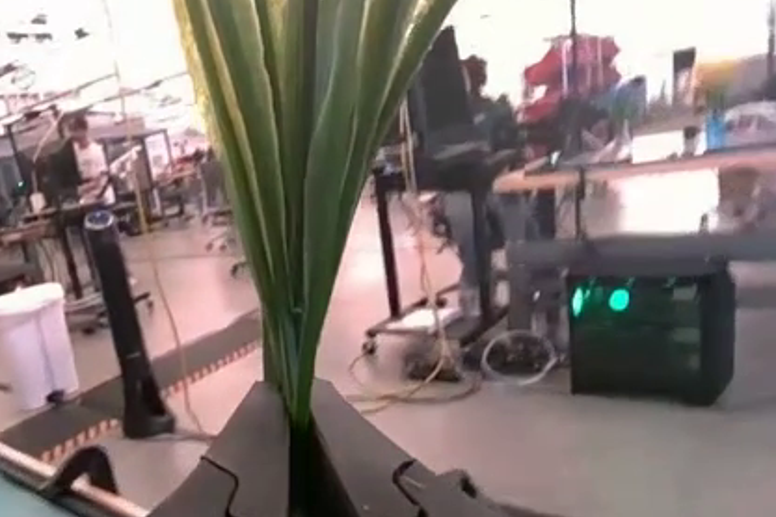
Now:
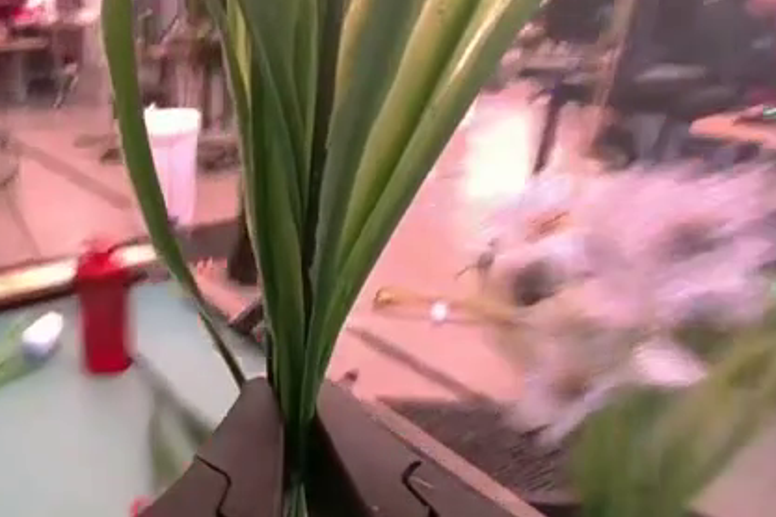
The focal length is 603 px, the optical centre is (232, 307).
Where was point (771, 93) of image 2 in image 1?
[541, 148]
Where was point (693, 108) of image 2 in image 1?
[490, 172]
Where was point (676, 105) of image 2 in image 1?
[476, 173]
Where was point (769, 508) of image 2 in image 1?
[690, 509]
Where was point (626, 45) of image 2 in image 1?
[413, 135]
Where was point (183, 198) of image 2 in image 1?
[62, 367]
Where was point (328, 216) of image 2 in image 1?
moved
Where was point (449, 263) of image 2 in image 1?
[338, 360]
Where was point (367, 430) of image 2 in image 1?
on the gripper
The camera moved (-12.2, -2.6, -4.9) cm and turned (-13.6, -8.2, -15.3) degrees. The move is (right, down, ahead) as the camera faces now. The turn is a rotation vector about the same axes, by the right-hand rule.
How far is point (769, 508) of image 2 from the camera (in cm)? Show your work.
Same point in image 1: (690, 509)
Lens distortion: too large to triangulate
Estimated depth ≈ 168.9 cm
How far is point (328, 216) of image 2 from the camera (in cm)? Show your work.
Same point in image 1: it moved, so can't triangulate
Estimated depth ≈ 9.3 cm
